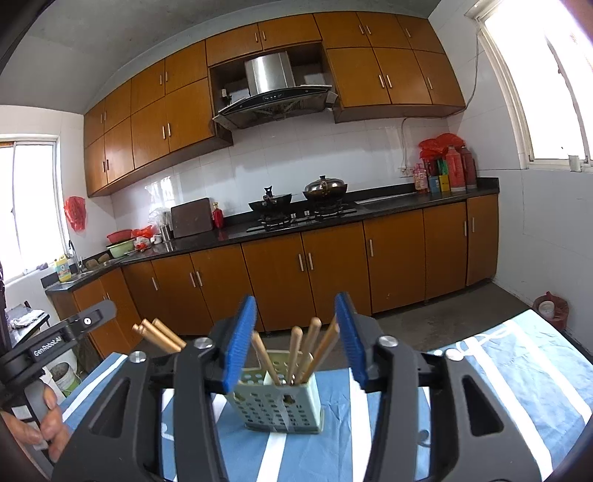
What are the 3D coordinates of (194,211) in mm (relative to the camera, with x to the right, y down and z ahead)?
(-906, -263, 1878)

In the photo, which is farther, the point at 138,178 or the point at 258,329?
the point at 138,178

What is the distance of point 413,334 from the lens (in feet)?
3.975

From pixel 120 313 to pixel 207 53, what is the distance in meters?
2.189

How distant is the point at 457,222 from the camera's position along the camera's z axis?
127.4 cm

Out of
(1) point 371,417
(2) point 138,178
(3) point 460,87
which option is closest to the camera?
(1) point 371,417

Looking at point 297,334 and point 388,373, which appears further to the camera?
point 297,334

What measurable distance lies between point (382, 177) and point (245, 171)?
115.3 cm

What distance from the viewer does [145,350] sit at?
1.403 meters

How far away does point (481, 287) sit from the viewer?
1.392 m

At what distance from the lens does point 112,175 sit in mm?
1526

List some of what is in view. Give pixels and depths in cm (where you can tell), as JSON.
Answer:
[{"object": "small red bin", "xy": [552, 307]}, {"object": "holder", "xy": [280, 406], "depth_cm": 24.8}]

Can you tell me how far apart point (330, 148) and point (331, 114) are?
0.303 metres

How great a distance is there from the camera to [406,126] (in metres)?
1.673

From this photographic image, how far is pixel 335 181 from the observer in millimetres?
1490

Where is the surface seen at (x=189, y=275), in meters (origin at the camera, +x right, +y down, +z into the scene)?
(-0.745, 0.241, 1.453)

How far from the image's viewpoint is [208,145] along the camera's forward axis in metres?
1.609

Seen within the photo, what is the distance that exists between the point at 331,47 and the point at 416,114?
890mm
